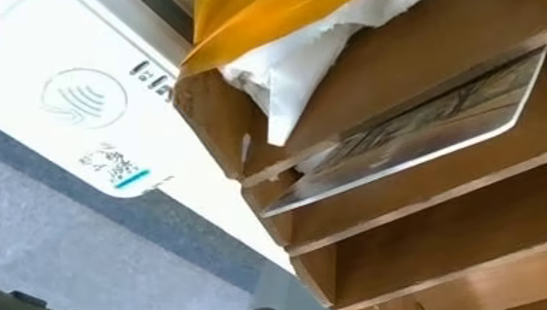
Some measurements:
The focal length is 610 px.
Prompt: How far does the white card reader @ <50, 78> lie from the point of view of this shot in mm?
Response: That's 219 mm.

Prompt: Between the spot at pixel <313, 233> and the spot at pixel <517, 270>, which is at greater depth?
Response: The spot at pixel <517, 270> is deeper.

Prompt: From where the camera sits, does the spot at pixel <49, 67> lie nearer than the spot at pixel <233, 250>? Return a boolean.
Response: true

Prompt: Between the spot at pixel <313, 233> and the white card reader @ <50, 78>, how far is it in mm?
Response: Estimated: 108 mm.

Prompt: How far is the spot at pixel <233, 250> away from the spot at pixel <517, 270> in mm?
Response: I'd say 1567 mm.

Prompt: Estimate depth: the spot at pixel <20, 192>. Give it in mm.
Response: Close to 1591 mm.

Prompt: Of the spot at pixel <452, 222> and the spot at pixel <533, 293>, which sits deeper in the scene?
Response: The spot at pixel <533, 293> is further.

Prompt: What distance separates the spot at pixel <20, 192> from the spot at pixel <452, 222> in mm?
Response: Roughly 1572 mm in a straight line.

